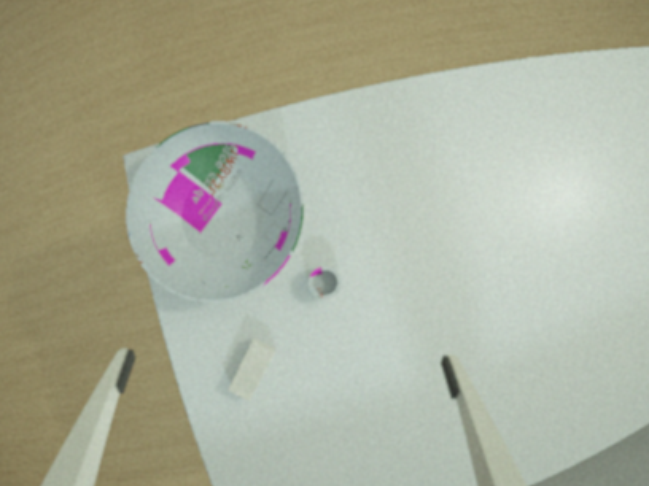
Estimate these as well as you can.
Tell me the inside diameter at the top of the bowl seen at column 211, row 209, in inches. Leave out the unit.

7

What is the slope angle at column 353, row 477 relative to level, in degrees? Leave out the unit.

0

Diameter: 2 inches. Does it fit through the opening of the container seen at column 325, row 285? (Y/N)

N

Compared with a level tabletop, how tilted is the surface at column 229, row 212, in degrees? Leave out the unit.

0

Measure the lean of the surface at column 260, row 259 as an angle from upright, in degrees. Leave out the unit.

48

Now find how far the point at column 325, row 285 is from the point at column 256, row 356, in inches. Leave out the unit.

4

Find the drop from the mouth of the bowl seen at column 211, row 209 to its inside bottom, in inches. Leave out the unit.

2

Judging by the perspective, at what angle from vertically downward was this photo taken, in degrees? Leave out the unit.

4

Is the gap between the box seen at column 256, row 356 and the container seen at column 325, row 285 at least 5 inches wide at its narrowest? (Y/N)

N

